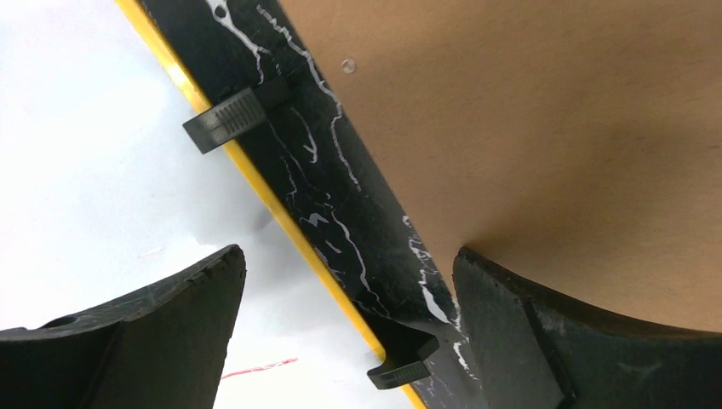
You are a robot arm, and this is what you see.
<question>Say how far the tool tip is from the brown backing board @ x=532, y=106.</question>
<answer>From the fingertips, the distance to the brown backing board @ x=532, y=106 comes to 8.5 cm.</answer>
